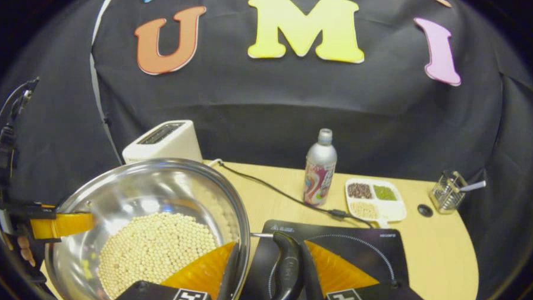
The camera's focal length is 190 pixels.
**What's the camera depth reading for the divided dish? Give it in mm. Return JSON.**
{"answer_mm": 382}

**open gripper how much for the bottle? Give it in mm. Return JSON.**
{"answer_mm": 65}

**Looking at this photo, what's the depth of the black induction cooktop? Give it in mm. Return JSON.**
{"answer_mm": 281}

